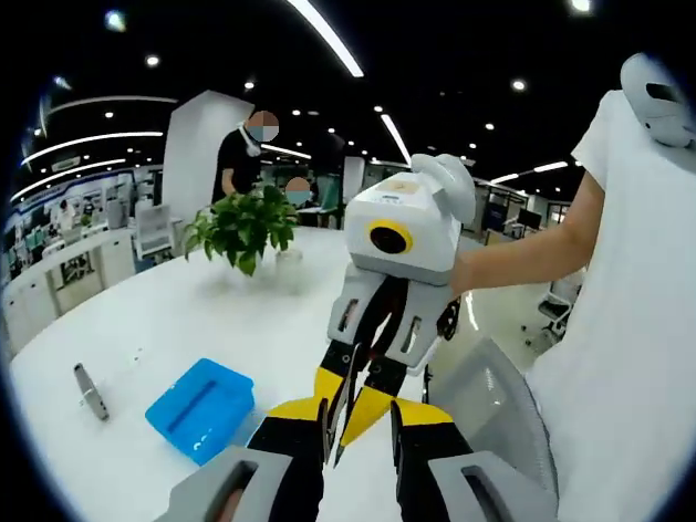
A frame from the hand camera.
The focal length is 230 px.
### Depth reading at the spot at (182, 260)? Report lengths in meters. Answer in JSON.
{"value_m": 0.931}

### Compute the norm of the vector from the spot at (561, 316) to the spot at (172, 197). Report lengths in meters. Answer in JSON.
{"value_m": 4.841}

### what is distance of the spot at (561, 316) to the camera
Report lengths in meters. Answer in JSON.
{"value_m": 1.484}

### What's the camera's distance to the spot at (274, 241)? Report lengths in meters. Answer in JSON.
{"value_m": 0.684}

